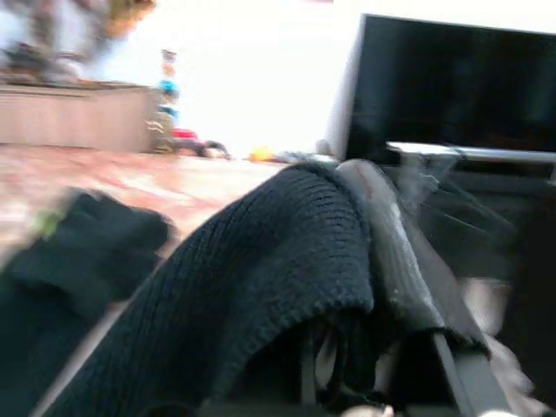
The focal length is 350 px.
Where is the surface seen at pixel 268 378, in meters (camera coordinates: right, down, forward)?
(-0.002, 0.034, 0.069)

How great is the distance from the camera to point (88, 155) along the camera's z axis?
1032 mm

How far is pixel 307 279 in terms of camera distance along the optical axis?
0.07 metres

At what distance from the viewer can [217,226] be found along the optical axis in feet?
0.23

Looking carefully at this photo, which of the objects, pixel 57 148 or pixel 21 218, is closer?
pixel 21 218

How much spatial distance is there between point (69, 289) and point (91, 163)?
0.75m

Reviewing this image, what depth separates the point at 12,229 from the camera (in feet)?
1.58

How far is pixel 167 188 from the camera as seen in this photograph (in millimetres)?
761

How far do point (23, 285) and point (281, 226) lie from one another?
0.913 ft

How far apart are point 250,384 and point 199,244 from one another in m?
0.03

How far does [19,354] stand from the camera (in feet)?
0.76

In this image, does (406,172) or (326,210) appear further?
(406,172)

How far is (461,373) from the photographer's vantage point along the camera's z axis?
71 mm

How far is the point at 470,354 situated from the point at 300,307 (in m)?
0.04

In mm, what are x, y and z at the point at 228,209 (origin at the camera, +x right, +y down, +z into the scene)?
(-10, 1, 71)

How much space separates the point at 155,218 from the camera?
38.4 centimetres

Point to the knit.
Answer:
(261,261)

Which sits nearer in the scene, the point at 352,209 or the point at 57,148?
the point at 352,209
